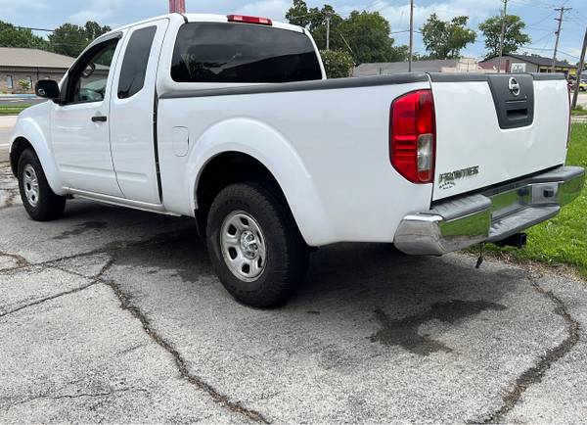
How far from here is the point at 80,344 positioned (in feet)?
11.1

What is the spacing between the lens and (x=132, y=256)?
5184 mm

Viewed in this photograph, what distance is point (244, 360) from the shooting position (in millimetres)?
3158

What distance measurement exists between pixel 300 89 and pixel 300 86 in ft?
0.06

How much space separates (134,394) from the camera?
112 inches

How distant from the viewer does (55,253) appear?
527 centimetres

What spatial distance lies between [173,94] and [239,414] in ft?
7.98

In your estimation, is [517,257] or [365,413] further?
[517,257]

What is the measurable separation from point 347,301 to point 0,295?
2.54 metres

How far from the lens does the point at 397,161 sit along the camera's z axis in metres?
2.96

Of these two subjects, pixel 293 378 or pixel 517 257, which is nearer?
pixel 293 378

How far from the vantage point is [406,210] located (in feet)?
9.93

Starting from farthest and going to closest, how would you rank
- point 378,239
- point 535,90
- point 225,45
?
point 225,45, point 535,90, point 378,239

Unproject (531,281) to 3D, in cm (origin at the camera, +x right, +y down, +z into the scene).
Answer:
(181, 52, 435)

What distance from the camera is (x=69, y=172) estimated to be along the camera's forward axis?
5.57 meters

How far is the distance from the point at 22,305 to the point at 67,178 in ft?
6.30

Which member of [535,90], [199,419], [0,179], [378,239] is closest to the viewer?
[199,419]

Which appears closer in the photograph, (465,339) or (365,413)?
(365,413)

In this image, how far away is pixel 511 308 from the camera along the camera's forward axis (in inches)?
151

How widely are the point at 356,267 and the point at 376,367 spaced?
5.77 feet

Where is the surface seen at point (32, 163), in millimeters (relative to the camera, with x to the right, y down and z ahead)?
(-2813, -533, 6191)

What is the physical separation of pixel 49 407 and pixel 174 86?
2544 millimetres

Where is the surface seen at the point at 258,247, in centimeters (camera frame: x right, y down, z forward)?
(-23, 23, 379)
